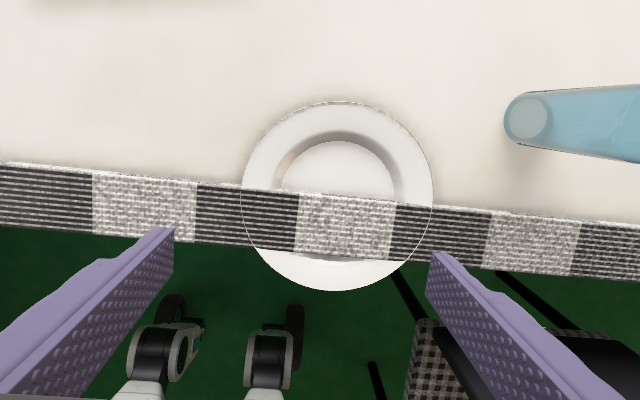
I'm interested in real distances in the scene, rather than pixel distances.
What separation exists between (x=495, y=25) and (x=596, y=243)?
337 millimetres

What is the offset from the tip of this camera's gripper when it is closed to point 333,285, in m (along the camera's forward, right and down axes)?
(0.365, 0.027, 0.089)

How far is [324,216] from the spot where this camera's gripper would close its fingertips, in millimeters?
342

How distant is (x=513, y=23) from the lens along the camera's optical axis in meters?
0.523

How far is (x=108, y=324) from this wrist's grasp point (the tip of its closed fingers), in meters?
0.097

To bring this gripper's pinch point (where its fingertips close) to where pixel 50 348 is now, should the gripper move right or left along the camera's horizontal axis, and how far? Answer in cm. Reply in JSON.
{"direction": "left", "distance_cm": 5.8}

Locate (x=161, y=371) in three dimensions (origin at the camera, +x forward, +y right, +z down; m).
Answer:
(0.882, -0.345, 0.373)

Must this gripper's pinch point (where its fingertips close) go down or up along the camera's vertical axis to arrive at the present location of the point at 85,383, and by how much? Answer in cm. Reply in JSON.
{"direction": "down", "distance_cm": 2.1}

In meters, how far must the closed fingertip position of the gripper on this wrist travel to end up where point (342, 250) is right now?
0.358

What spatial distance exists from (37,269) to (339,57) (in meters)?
1.317

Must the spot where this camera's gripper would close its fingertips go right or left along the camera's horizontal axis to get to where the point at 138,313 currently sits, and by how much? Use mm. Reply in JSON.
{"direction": "left", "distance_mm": 62}

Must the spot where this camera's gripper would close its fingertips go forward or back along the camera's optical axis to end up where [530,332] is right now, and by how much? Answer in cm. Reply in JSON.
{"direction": "back", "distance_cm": 7.2}

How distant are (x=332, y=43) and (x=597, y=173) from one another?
16.32 inches

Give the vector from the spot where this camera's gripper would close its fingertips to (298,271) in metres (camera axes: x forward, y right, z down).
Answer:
(0.358, -0.022, 0.068)

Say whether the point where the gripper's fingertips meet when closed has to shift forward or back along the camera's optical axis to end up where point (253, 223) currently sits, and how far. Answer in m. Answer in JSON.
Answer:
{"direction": "forward", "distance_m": 0.339}

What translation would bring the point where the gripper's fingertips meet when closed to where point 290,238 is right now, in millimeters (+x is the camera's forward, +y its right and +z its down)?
(346, -32, 21)

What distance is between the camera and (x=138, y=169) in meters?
0.538

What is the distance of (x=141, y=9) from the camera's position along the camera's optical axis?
496mm

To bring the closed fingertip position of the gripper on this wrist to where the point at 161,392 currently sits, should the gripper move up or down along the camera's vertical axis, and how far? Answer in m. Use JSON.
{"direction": "down", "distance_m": 0.374}

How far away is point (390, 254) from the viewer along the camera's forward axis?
56.5 centimetres
